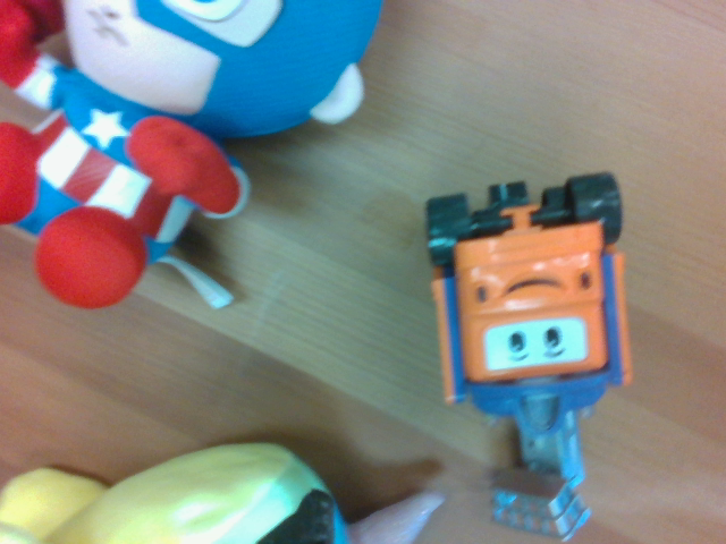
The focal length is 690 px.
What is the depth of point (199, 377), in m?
0.257
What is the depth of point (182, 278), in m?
0.257
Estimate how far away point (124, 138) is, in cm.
20.0
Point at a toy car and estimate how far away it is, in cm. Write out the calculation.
Pixel: (528, 283)
Endpoints: (443, 368), (628, 352)
Apparent size = √((628 − 443)² + (368 − 352)²) = 186 px
Real size ≈ 4.8 cm
Depth = focal length × real size ÷ apparent size = 690 × 4.8 ÷ 186 = 17.8 cm
